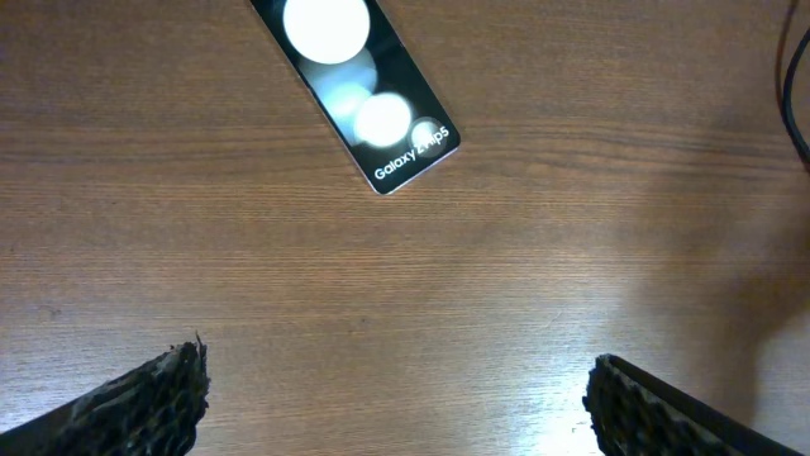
gripper advance needed to reach the phone @ (355, 88): 21.7 centimeters
end effector lateral offset to the phone @ (355, 88): Left by 3.4 centimeters
the phone @ (355, 88) vertical misalignment, end effector frame: Up by 3.6 centimeters
